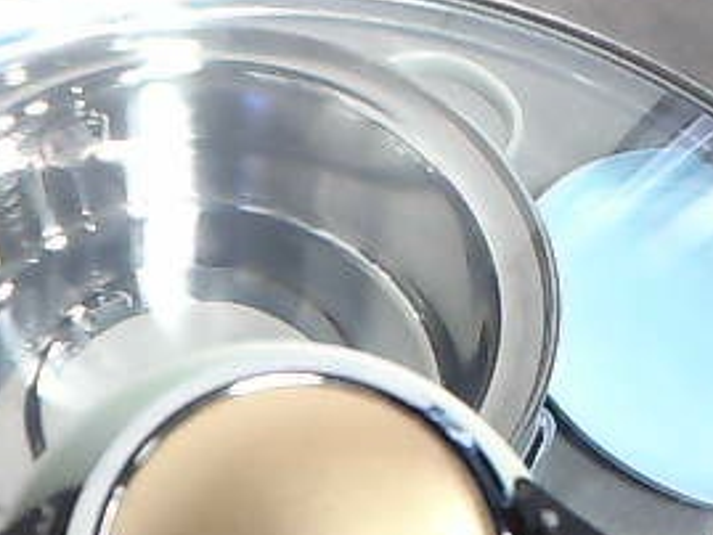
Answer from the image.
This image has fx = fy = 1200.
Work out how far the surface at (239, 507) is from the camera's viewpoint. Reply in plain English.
Close to 0.107 m.
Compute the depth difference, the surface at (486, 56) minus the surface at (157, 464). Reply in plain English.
Depth difference is 0.114 m.
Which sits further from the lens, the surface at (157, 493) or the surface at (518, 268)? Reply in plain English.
The surface at (518, 268) sits farther back.
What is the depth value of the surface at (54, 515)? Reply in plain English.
Roughly 0.118 m.
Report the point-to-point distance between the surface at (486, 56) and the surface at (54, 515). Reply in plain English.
Roughly 0.134 m.
